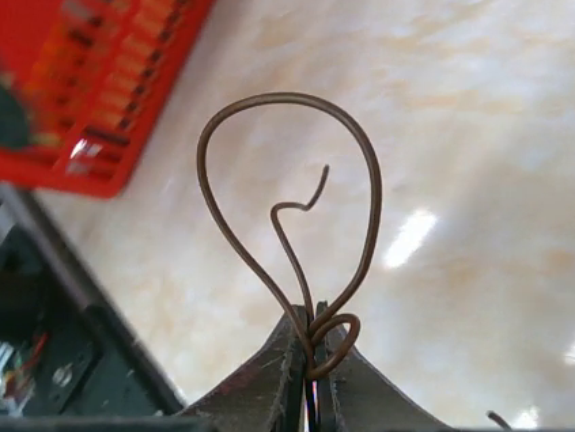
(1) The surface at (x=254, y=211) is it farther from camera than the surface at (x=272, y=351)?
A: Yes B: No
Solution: A
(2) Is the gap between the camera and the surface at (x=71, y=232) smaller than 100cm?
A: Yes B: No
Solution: A
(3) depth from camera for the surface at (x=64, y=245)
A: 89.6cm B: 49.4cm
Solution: B
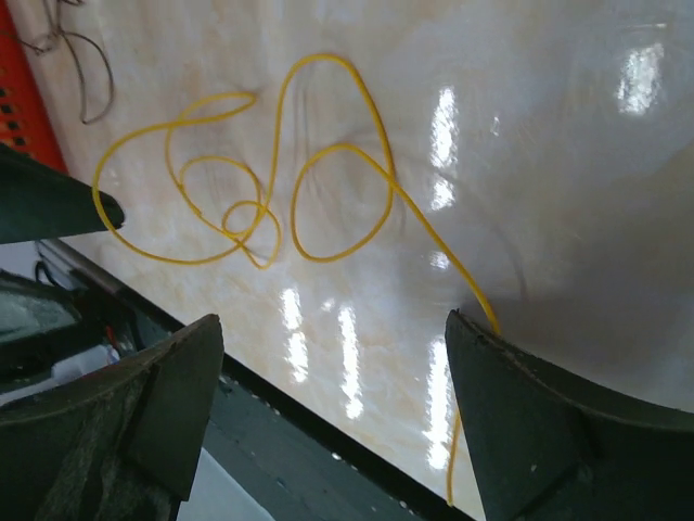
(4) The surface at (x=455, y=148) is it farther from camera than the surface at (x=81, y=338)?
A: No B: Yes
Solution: A
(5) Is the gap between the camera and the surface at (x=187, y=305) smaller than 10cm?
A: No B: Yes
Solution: A
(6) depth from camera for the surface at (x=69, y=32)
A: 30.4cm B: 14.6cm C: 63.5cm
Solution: A
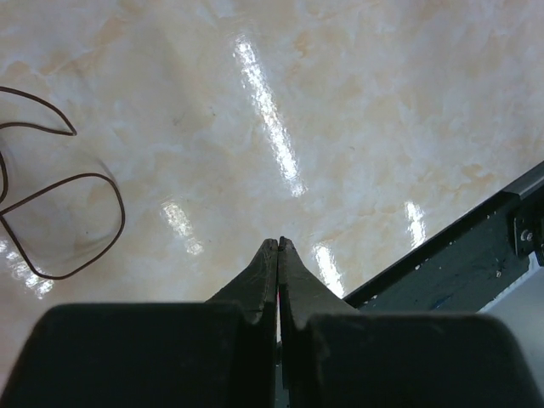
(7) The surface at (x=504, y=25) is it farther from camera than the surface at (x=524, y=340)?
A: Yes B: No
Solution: B
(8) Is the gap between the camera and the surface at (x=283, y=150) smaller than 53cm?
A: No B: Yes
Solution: B
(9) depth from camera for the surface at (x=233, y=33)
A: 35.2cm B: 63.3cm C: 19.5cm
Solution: C
